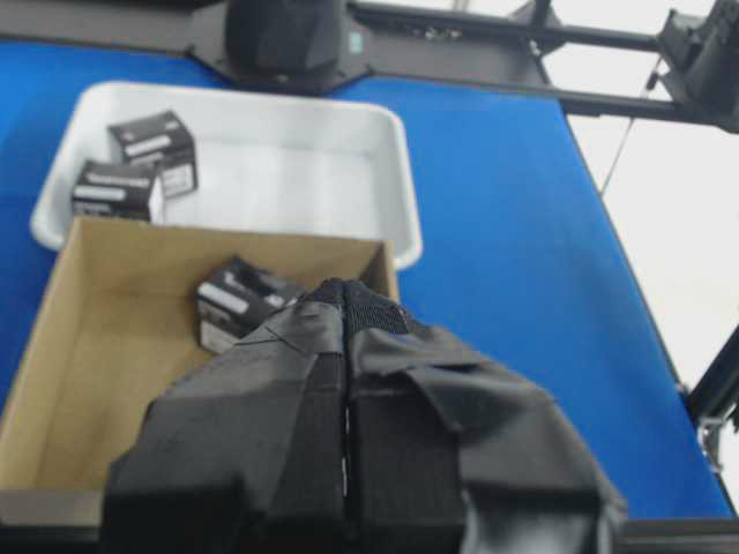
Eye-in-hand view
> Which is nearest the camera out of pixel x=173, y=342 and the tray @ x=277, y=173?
Pixel x=173, y=342 is nearer.
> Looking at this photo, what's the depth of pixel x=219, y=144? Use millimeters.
Looks like 705 millimeters.
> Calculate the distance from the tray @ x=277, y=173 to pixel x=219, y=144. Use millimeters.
About 68 millimeters.
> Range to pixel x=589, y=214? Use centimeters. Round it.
About 71 centimeters.
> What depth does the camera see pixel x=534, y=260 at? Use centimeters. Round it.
Maybe 65 centimeters.
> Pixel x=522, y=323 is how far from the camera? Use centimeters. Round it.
Approximately 59 centimeters.
